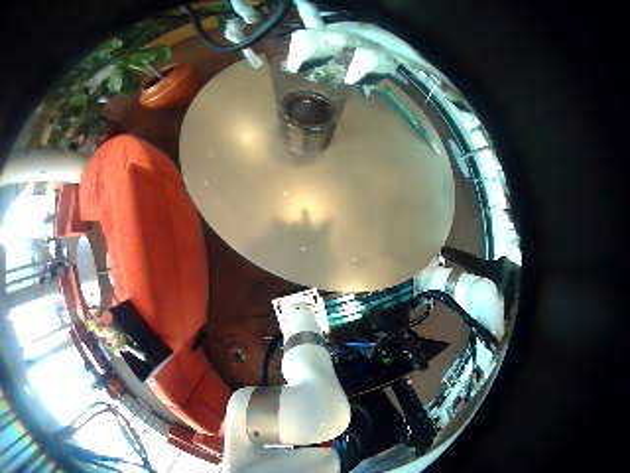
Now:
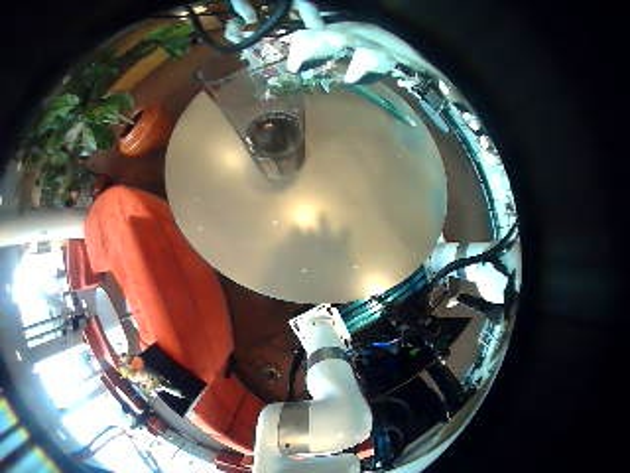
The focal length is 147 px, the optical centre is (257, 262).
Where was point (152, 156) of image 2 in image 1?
[169, 112]
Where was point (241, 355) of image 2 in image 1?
[211, 331]
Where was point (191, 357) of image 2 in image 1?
[162, 322]
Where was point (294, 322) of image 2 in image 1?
[278, 302]
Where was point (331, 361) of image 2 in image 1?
[311, 347]
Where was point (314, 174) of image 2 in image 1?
[333, 160]
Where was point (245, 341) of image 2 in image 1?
[218, 318]
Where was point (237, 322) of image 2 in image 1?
[214, 296]
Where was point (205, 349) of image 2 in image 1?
[178, 317]
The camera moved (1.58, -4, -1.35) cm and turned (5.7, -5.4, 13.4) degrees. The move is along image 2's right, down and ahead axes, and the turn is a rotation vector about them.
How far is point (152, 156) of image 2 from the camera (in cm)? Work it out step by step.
Same point in image 1: (169, 112)
Lens distortion: too large to triangulate
Estimated depth ≈ 121.8 cm
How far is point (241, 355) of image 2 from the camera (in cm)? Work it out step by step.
Same point in image 1: (211, 331)
Lens distortion: too large to triangulate
Estimated depth ≈ 118.6 cm
